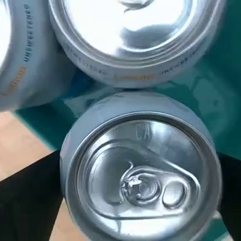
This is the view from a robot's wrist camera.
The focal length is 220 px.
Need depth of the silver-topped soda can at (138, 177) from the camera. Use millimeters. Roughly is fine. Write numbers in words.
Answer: seventy-four millimetres
